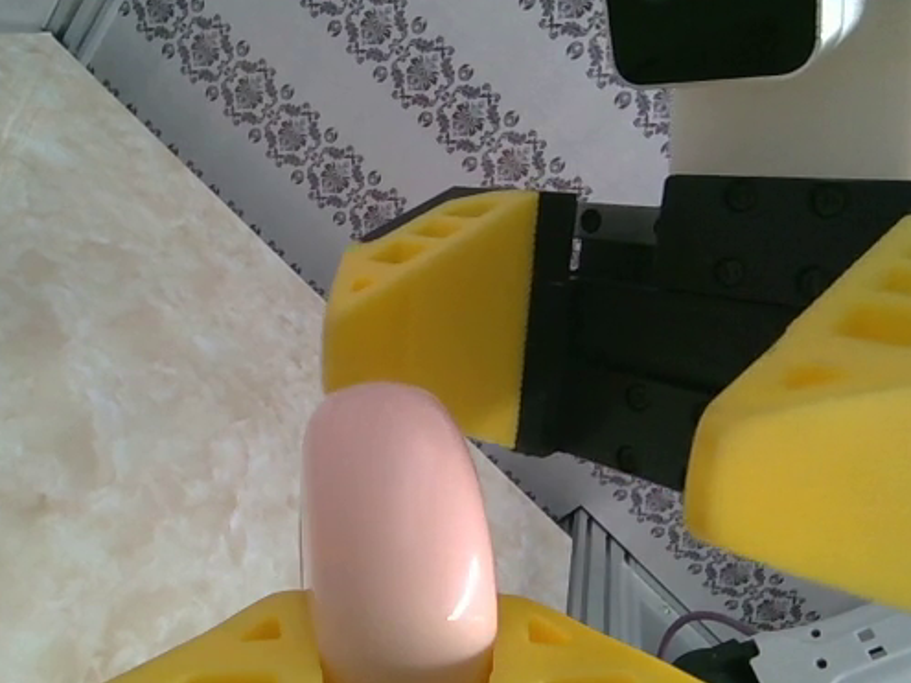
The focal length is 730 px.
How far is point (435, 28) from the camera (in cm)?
64.8
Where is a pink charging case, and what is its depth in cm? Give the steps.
Position in the image: (394, 573)
Endpoints: (312, 593), (493, 570)
Span in the image = sqrt((493 - 312)**2 + (593 - 570)**2) = 182 px
Real span ~ 1.9 cm
Distance = focal length * real span / span in the image = 730 * 1.9 / 182 = 7.6 cm
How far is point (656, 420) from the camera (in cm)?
16.1
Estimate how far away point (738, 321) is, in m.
0.147
